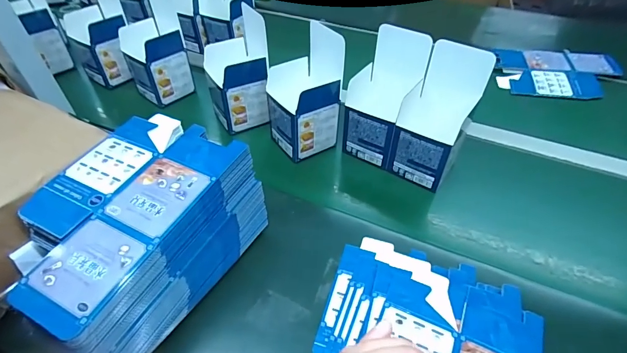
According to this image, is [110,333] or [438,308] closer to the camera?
[110,333]

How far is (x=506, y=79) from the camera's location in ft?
2.329

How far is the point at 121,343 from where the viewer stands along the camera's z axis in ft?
1.035

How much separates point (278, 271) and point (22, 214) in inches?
10.65

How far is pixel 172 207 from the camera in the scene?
354 millimetres

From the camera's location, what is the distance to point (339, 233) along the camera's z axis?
0.474 metres

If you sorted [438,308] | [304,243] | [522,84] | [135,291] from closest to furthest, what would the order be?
[135,291]
[438,308]
[304,243]
[522,84]

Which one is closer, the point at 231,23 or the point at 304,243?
the point at 304,243

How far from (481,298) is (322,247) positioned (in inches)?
7.49

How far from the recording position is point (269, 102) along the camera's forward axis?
561mm

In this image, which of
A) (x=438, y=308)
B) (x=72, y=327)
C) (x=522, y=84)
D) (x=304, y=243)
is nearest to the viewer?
(x=72, y=327)

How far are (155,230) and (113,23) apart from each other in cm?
50.5

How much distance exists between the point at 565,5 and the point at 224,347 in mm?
2611

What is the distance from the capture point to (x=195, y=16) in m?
0.738

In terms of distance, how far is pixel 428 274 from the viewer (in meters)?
0.417

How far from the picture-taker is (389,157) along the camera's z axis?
1.777 feet

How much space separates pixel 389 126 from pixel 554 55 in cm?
49.5

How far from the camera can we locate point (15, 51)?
1.696 ft

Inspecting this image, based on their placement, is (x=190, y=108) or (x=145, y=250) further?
(x=190, y=108)

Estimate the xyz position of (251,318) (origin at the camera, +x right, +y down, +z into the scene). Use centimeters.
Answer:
(-6.9, 15.7, 40.0)

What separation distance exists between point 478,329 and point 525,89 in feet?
1.661

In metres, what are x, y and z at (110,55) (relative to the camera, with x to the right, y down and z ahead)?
(-0.377, -0.224, 0.671)

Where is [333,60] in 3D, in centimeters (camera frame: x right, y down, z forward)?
(2.8, -16.5, 51.4)
